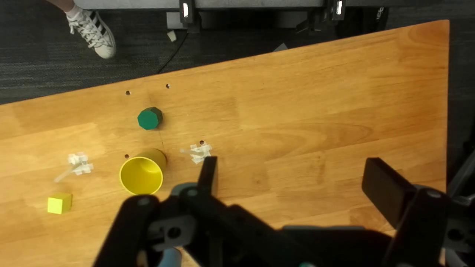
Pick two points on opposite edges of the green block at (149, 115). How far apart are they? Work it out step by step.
Real span ≈ 4.0 cm
Edge pixels: (147, 107), (152, 128)
Span in pixels = √((152 - 147)² + (128 - 107)²) = 22 px
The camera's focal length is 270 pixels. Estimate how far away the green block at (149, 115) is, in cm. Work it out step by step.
Distance = focal length · real span / span in pixels = 270 · 4.0 / 22 = 49.1 cm
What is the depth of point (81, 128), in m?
0.553
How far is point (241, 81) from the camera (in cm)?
53.6
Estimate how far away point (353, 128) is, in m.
0.568
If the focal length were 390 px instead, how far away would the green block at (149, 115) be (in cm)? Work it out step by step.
Distance = focal length · real span / span in pixels = 390 · 4.0 / 22 = 70.9 cm
